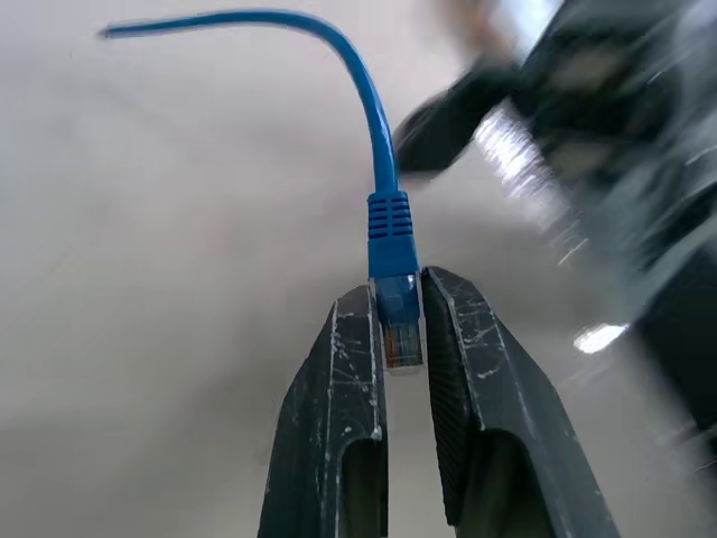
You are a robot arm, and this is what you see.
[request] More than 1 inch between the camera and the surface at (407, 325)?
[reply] yes
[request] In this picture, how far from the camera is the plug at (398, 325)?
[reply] approx. 3.5 inches
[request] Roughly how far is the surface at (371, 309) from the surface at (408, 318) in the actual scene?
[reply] approx. 0.3 inches
